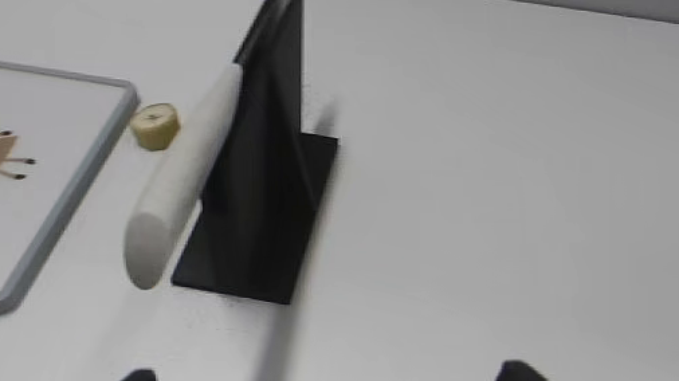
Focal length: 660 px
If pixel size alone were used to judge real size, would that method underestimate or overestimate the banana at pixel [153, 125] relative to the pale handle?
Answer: underestimate
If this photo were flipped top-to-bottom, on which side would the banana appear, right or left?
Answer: left
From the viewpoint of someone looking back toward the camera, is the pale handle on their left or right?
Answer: right
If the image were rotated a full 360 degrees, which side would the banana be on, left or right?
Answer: left
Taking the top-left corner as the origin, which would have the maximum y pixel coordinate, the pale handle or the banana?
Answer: the pale handle
